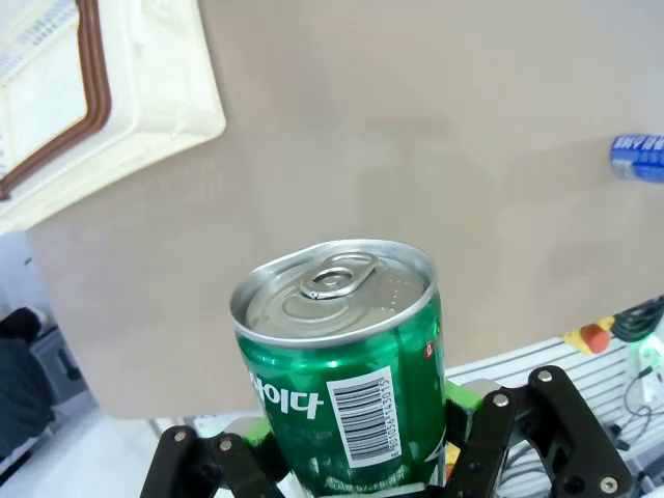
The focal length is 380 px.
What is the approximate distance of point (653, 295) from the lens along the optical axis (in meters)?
0.367

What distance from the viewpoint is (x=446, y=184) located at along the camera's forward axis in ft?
1.221

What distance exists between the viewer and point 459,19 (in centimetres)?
32.2

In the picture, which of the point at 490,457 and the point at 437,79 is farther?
the point at 437,79

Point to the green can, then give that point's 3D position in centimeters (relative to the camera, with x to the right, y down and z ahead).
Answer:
(342, 385), at (0.2, 3.1, 8.5)

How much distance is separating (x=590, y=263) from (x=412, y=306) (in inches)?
15.78

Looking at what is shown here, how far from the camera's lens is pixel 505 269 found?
15.24 inches

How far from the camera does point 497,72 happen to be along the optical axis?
0.333 metres

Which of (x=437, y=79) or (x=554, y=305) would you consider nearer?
(x=437, y=79)

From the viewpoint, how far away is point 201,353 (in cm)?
46.4

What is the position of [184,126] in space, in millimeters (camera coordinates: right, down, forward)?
(-126, -110, 290)

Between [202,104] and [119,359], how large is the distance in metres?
0.398

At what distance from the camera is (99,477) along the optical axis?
968 mm

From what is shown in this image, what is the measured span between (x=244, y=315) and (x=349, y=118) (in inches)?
12.31

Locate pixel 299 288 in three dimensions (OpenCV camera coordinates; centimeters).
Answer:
(-1.0, 1.0, 10.8)

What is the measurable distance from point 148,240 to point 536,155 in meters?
0.463

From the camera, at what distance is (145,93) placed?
0.218 metres

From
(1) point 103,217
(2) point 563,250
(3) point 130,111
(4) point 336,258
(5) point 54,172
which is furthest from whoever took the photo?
(1) point 103,217
